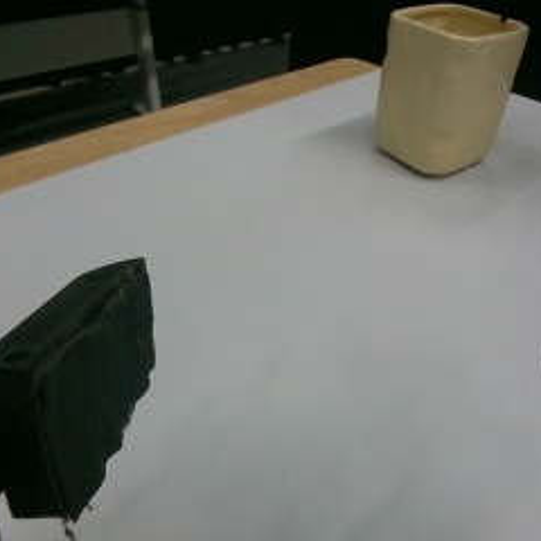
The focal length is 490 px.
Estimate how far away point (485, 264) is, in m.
0.323
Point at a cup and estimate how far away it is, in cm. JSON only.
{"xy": [456, 46], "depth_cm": 33.3}
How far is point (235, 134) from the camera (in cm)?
44.6
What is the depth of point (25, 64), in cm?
151.5
